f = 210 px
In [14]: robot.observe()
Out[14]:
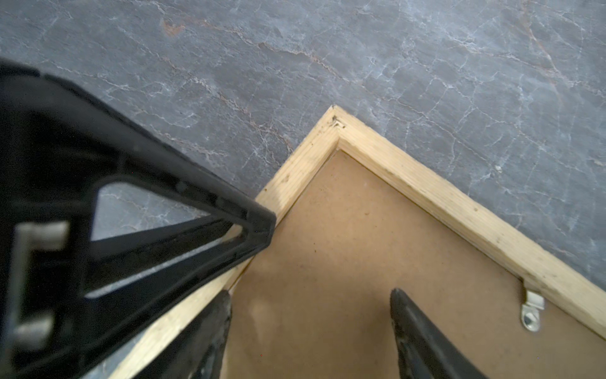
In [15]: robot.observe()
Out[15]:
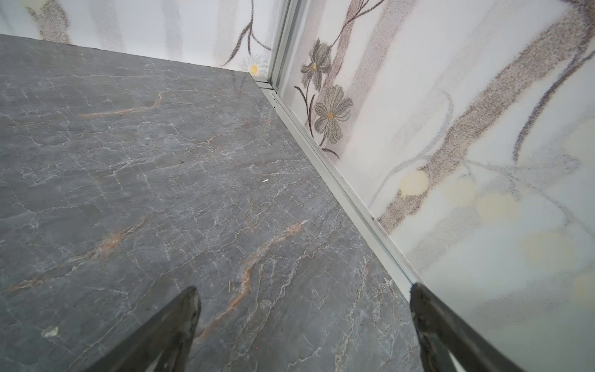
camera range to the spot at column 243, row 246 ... 21.1cm
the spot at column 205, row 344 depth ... 15.2cm
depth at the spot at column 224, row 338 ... 15.8cm
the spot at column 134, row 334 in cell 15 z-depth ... 6.9cm
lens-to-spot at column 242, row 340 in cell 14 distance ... 9.7cm
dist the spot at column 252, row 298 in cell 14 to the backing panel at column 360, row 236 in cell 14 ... 6.0cm
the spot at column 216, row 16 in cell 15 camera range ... 42.1cm
